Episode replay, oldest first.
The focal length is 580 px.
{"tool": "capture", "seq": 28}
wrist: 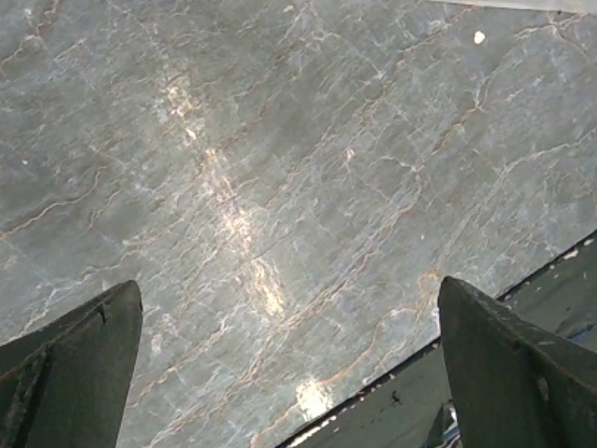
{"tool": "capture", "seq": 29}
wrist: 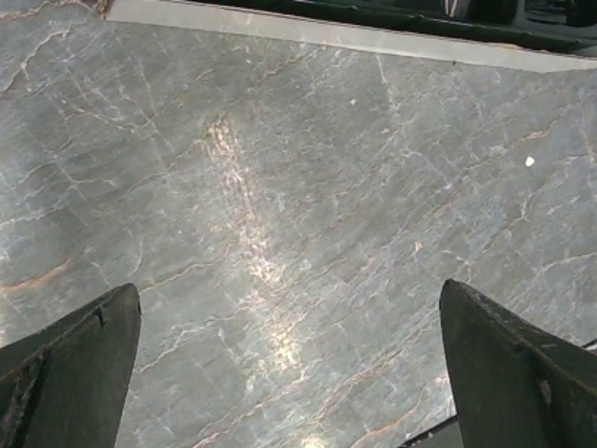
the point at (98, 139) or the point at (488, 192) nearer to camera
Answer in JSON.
{"result": "point at (98, 139)"}

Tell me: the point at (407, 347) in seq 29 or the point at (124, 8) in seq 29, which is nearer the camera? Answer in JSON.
{"result": "point at (124, 8) in seq 29"}

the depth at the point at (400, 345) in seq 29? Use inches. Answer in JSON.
{"result_in": 14.1}

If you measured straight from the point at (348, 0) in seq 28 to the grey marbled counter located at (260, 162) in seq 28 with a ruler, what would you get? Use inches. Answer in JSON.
{"result_in": 3.4}

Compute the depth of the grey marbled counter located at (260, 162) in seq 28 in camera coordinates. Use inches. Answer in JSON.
{"result_in": 10.3}

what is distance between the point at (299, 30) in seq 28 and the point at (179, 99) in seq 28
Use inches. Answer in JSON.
{"result_in": 2.5}

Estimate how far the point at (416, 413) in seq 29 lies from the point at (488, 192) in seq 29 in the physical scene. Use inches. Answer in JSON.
{"result_in": 5.9}

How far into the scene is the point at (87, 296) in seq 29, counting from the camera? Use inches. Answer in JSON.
{"result_in": 10.9}

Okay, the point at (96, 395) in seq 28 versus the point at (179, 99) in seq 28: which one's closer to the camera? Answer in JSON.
{"result": "point at (96, 395) in seq 28"}

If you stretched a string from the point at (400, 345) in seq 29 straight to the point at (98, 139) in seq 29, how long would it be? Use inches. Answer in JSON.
{"result_in": 8.4}

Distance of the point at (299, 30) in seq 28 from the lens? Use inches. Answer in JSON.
{"result_in": 10.2}

